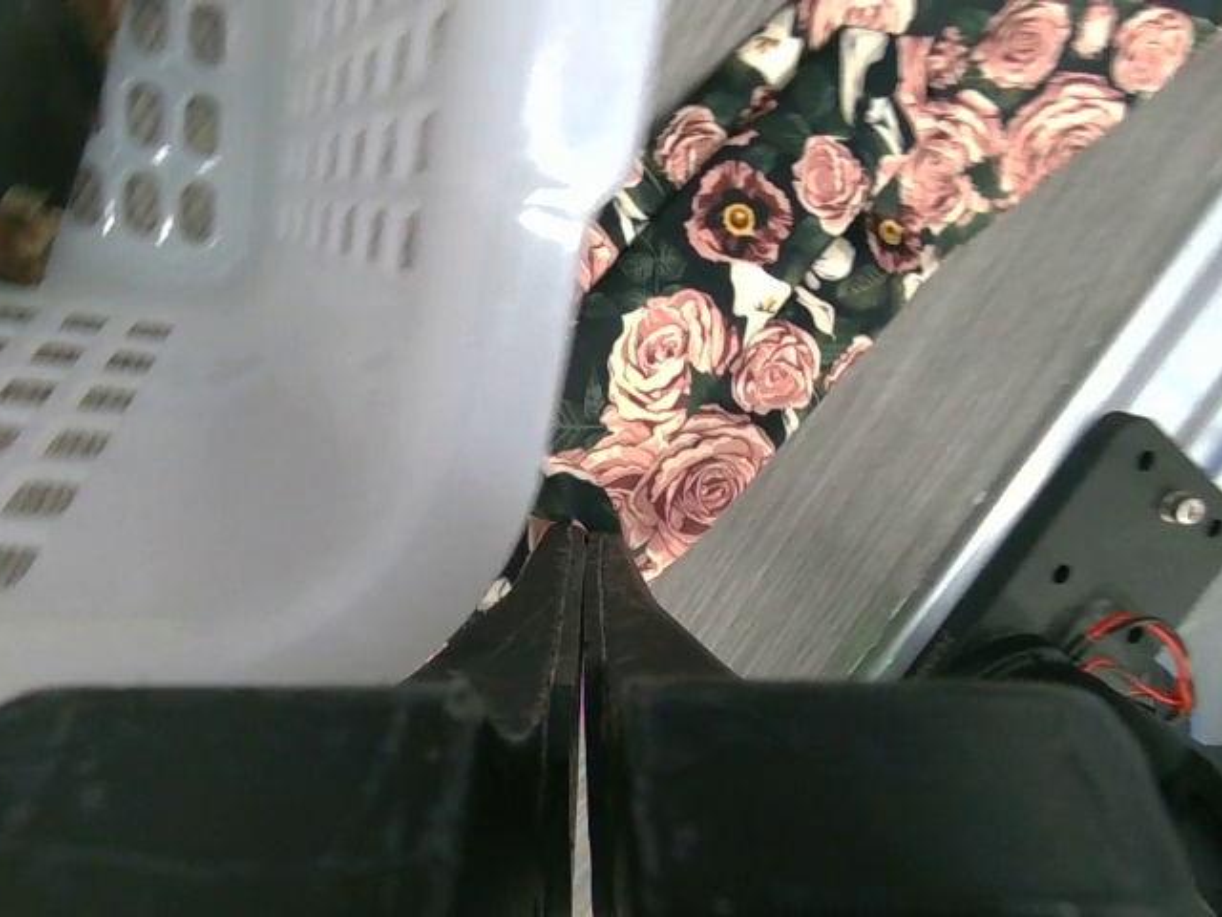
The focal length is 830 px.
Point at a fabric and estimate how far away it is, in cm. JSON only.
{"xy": [890, 113], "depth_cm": 18.9}
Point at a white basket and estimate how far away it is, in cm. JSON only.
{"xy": [222, 428], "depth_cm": 12.5}
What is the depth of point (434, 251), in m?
0.080
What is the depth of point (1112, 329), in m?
0.233
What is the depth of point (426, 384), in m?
0.083
